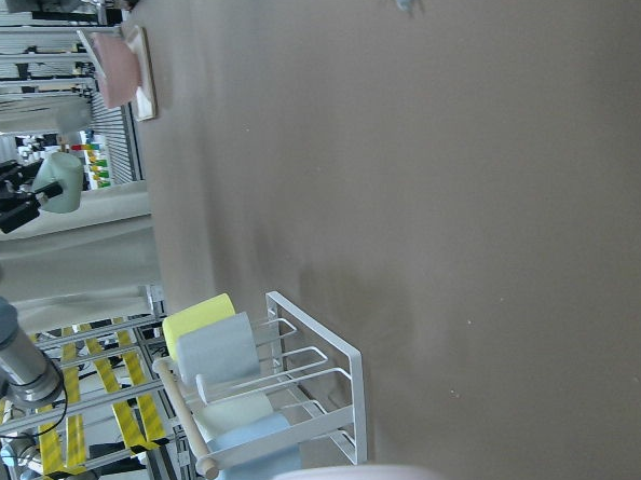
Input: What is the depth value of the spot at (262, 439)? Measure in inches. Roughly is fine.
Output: The spot at (262, 439) sits about 19 inches away.
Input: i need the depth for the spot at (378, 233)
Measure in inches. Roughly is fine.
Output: Close to 17 inches.
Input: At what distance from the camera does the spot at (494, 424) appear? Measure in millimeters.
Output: About 354 millimeters.
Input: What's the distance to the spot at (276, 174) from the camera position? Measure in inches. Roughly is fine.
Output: The spot at (276, 174) sits about 25 inches away.
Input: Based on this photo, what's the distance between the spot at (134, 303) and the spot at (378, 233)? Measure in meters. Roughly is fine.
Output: The distance is about 2.33 meters.
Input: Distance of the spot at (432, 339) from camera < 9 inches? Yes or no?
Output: no
